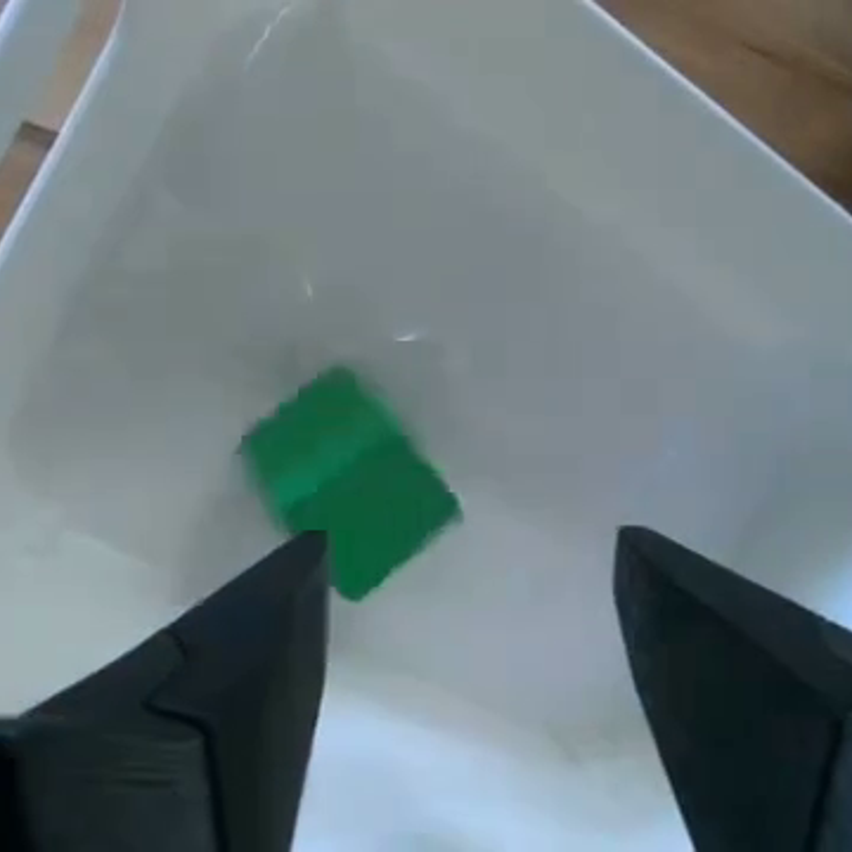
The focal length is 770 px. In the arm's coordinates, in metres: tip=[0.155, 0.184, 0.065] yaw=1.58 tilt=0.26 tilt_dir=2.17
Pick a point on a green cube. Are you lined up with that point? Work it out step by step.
Green cube: pixel (349, 481)
Where the gripper would land: (401, 460)
Gap right in the picture ≈ -0.011 m
Gap up in the picture ≈ -0.004 m
Picture right, in the arm's axes = (cos(yaw), sin(yaw)) = (cos(1.58), sin(1.58)) = (-0.009, 1.000)
Picture up, in the arm's axes = (-sin(yaw), cos(yaw)) = (-1.000, -0.009)
Move = gap right × picture right + gap up × picture up = -0.011 × (-0.009, 1.000) + (-0.004) × (-1.000, -0.009) = (0.004, -0.011) m
Goal = tip + move = (0.155, 0.184) + (0.004, -0.011) = (0.159, 0.173) m
Length of the move = √(0.004² + (-0.011)²) = 0.012 m
Lined up (within 0.02 m)? 0.012 < 0.02, so yes
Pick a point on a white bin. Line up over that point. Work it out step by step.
White bin: pixel (417, 190)
Where the gripper would land: (401, 460)
Gap right in the picture ≈ 0.010 m
Gap up in the picture ≈ 0.057 m
Picture right, in the arm's axes = (cos(yaw), sin(yaw)) = (cos(1.58), sin(1.58)) = (-0.009, 1.000)
Picture up, in the arm's axes = (-sin(yaw), cos(yaw)) = (-1.000, -0.009)
Move = gap right × picture right + gap up × picture up = 0.010 × (-0.009, 1.000) + 0.057 × (-1.000, -0.009) = (-0.057, 0.009) m
Goal = tip + move = (0.155, 0.184) + (-0.057, 0.009) = (0.098, 0.193) m
Length of the move = √((-0.057)² + 0.009²) = 0.058 m
Lined up to begin with (within 0.02 m)? 0.058 ≥ 0.02, so no
